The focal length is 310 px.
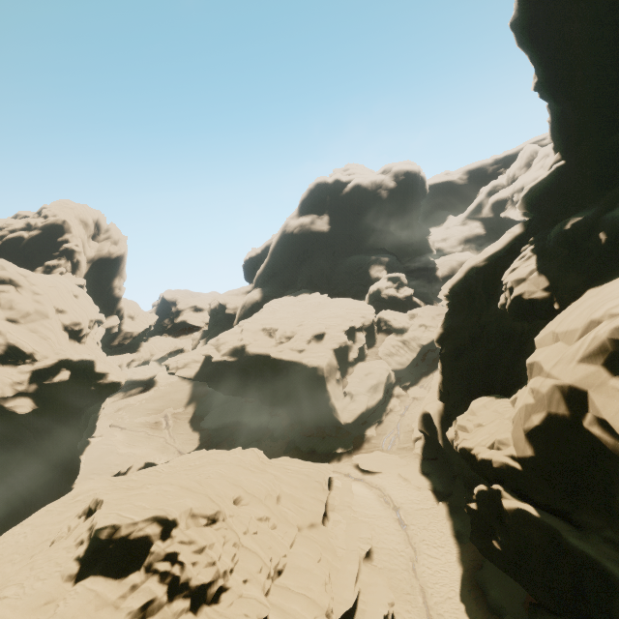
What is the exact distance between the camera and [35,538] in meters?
21.5

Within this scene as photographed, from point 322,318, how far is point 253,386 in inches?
611

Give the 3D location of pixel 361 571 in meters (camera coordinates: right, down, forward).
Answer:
(3.58, 18.09, 21.41)

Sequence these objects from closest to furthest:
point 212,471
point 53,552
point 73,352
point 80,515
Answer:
point 53,552, point 80,515, point 212,471, point 73,352

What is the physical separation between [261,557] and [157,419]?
2303 inches

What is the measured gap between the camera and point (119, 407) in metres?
71.6

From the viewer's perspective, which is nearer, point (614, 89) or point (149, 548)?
point (149, 548)

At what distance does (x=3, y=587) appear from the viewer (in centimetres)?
1318

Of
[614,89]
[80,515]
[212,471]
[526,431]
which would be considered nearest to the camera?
[526,431]

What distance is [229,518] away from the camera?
60.0 ft

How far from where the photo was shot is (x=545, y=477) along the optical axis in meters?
13.8

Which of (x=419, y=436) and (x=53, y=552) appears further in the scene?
(x=419, y=436)

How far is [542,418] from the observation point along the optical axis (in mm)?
13031

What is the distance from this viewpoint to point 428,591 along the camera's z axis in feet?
66.8

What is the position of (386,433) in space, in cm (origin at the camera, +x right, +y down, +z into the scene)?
(939, 1518, 3781)

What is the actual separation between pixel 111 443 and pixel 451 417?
192 ft

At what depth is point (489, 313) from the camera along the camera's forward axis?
2291 centimetres

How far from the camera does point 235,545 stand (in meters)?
17.2

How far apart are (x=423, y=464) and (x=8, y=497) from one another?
150ft

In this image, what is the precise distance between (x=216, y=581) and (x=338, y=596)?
8904mm

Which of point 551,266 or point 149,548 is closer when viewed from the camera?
point 149,548

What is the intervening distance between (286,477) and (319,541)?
5.35 meters

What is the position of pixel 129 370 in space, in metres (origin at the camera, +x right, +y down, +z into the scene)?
(-46.26, 15.75, 79.38)
